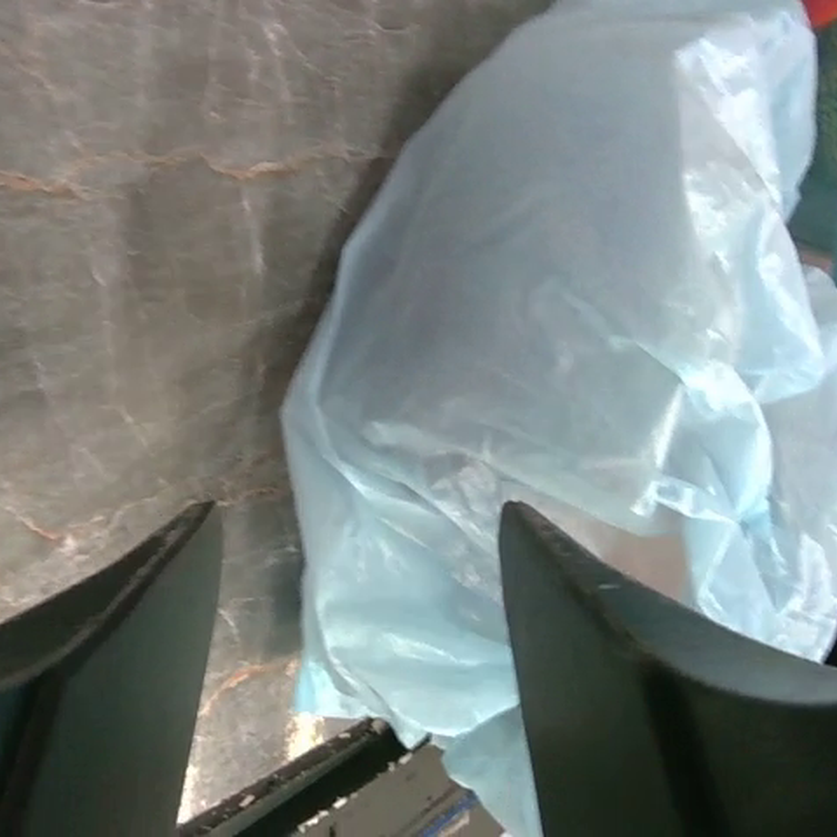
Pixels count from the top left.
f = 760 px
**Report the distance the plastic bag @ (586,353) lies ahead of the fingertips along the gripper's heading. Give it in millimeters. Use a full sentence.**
Depth-wise, along the approach, the plastic bag @ (586,353) lies in front of the fingers by 38 millimeters.

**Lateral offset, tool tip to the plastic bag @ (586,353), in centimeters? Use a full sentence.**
Centering the tool tip on the plastic bag @ (586,353) calls for a sideways translation of 5.0 centimeters right.

